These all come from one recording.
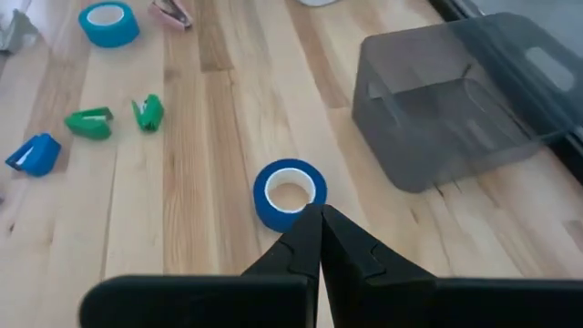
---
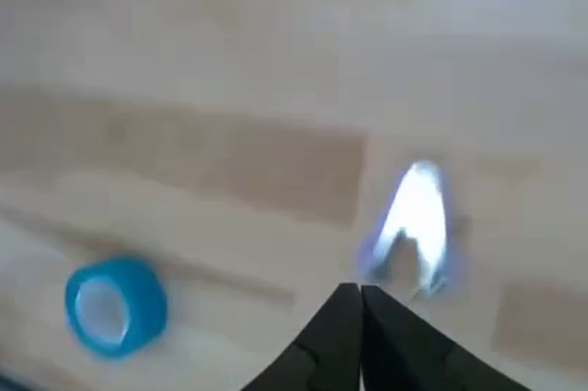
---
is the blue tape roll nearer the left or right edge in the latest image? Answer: left
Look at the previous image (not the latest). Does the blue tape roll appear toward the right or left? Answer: left
